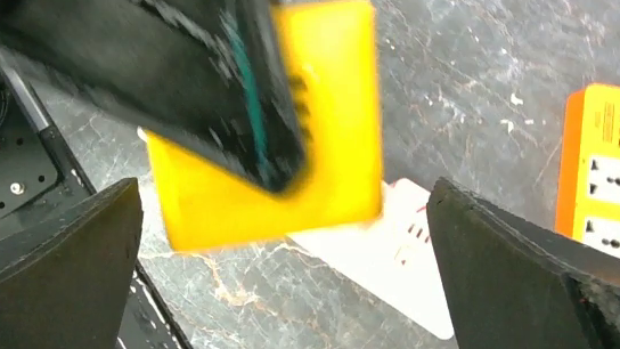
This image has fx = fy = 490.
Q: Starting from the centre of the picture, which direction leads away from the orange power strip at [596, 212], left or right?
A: Left.
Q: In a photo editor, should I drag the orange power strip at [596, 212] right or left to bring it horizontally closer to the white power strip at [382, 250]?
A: Left.
